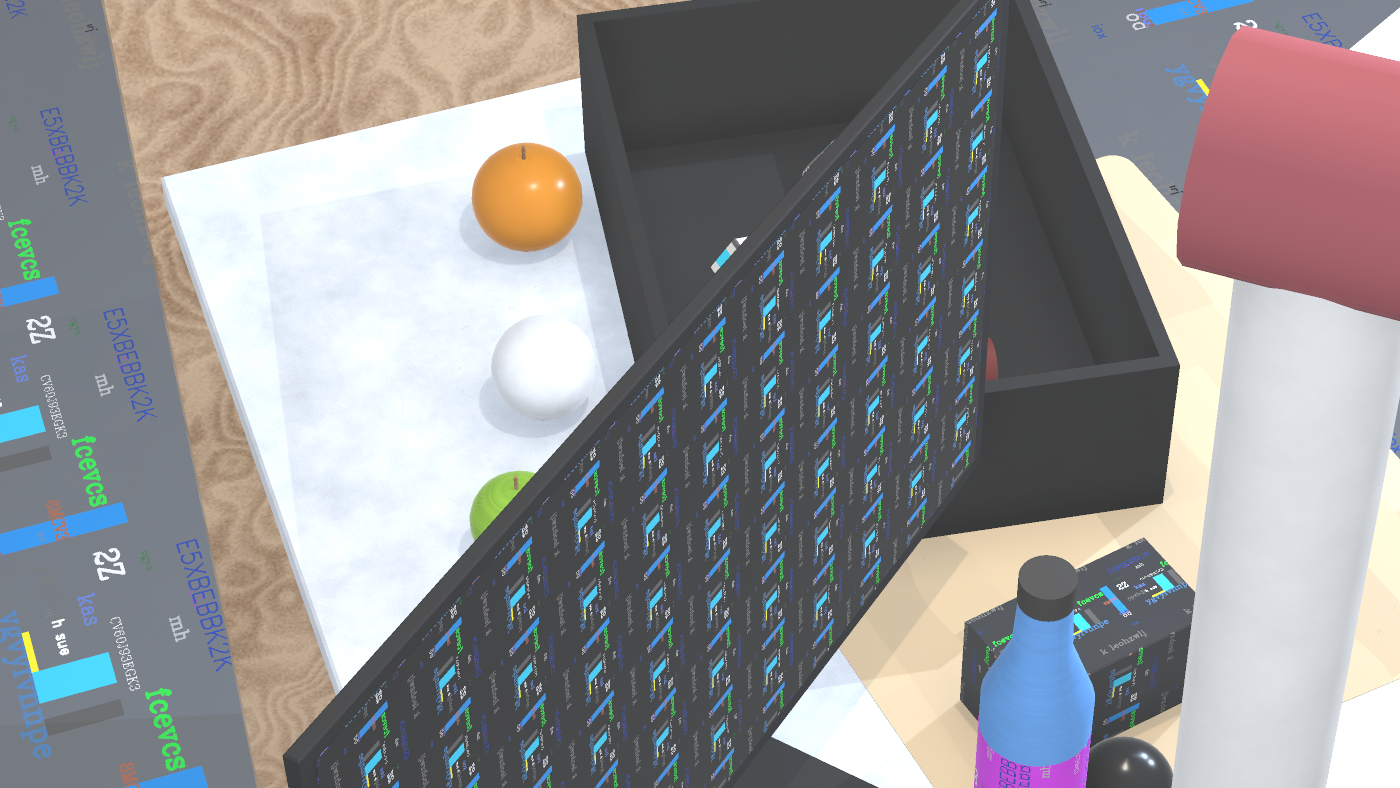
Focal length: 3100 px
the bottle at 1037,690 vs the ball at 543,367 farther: The ball
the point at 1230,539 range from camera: 1.19 m
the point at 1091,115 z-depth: 3.55 m
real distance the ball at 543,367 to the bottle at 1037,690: 0.46 m
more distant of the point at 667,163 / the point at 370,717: The point at 667,163
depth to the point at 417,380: 2.01 m
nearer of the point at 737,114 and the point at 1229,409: The point at 1229,409
